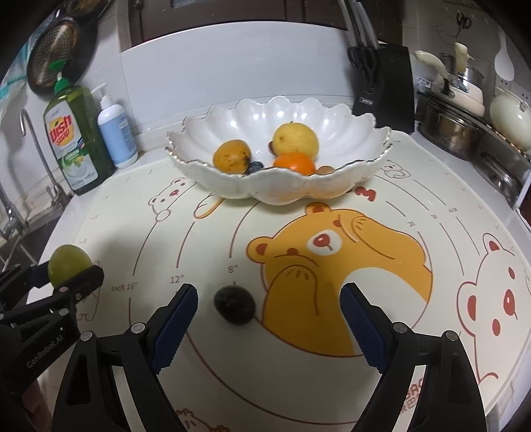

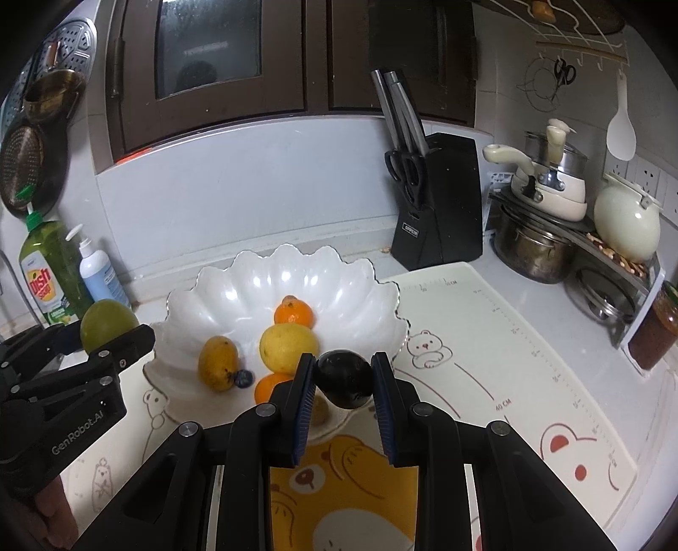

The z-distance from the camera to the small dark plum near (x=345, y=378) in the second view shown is 105 millimeters.
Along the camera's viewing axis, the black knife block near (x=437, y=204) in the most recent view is 354 millimeters out.
